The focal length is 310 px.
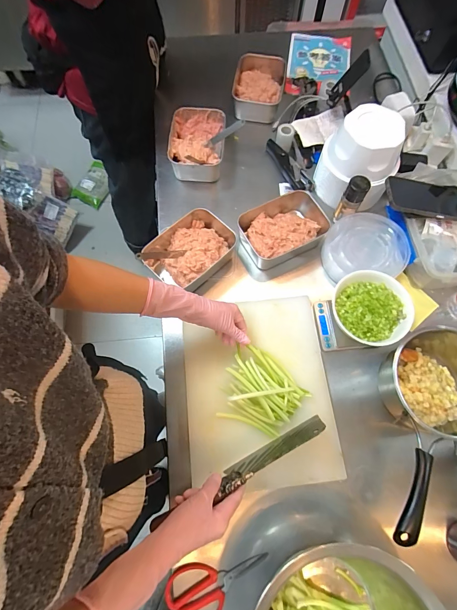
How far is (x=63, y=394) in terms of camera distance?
256 mm

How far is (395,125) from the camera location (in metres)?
0.64

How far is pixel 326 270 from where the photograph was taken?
27.45 inches

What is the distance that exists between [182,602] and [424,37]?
1392 mm

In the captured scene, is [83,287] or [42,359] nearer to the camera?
[42,359]

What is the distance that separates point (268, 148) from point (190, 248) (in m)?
0.38

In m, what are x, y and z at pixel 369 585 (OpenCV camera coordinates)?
(0.224, 0.446, 0.463)

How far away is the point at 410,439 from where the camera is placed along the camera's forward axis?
574 millimetres

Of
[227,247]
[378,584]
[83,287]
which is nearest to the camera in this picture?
[83,287]

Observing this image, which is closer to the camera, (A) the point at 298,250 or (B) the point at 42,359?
(B) the point at 42,359

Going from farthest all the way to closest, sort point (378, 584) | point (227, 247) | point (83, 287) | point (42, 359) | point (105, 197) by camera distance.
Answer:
point (105, 197) > point (227, 247) > point (378, 584) > point (83, 287) > point (42, 359)

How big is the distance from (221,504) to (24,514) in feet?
0.87

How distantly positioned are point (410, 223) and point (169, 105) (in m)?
0.73

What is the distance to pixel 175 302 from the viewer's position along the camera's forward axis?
48.0 centimetres

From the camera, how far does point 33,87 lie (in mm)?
2099

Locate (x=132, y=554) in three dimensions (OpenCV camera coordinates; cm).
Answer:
(-11.0, 28.8, 33.9)

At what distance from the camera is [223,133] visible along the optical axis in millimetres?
772

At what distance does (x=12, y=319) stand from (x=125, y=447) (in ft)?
0.85

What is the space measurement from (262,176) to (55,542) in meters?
0.79

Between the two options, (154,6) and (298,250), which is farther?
(154,6)

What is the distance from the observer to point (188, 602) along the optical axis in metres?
0.45

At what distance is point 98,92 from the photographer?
0.81m

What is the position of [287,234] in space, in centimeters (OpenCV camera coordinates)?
(12.7, -15.0, 66.3)
